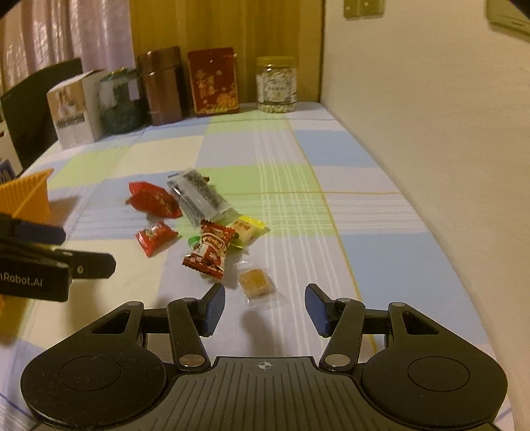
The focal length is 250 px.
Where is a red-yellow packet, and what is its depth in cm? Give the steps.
Position in the image: (247, 228)
Endpoints: (236, 219), (252, 240)
Size in the image = sqrt((252 - 236)**2 + (240 - 219)**2) = 26 px
Actual size ~ 2.7 cm
Depth = focal length * actual size / size in the image = 250 * 2.7 / 26 = 26.0 cm
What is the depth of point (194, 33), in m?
0.464
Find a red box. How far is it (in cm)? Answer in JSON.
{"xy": [212, 68], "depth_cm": 46.5}
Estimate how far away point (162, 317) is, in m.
0.083
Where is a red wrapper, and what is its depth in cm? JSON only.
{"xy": [151, 238], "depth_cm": 23.4}
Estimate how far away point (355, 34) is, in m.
0.341
